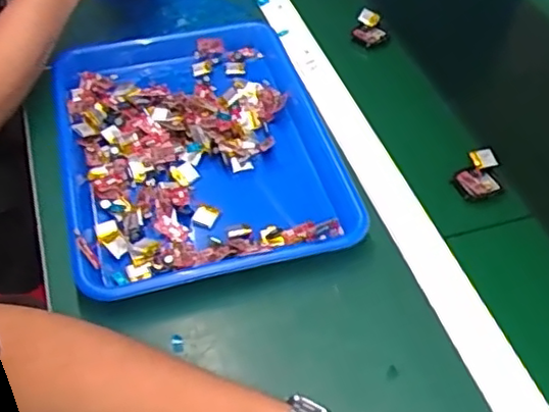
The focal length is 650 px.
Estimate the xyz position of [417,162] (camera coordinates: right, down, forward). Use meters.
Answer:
(0.139, -0.042, 0.631)

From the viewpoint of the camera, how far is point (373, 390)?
1.604ft

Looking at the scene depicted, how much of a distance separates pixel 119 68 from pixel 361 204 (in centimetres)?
31.5

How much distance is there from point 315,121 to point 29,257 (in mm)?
439

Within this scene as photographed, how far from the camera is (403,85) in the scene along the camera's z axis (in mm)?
701

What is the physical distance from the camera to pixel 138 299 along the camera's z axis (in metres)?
0.510

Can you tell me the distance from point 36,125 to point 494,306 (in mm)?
501

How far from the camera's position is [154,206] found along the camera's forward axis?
571 mm

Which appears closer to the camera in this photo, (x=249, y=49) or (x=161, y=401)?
(x=161, y=401)

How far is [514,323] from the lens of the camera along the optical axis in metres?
0.539

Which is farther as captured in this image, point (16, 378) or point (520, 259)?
point (520, 259)

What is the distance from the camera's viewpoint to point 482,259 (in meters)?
0.569

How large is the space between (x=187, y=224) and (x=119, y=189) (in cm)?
7.8

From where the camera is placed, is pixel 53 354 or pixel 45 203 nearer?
pixel 53 354

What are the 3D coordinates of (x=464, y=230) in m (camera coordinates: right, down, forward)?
(0.171, 0.022, 0.585)

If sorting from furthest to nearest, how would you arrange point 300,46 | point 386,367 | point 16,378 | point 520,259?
point 300,46 → point 520,259 → point 386,367 → point 16,378

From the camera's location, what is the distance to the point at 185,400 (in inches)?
16.31

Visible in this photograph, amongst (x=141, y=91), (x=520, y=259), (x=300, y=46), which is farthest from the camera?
(x=300, y=46)

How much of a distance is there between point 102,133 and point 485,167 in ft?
1.211

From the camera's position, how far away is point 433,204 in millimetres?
605

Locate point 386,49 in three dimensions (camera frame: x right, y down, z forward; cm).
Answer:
(12.9, -18.0, 74.7)

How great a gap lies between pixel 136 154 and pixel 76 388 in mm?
256

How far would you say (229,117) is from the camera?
624 millimetres
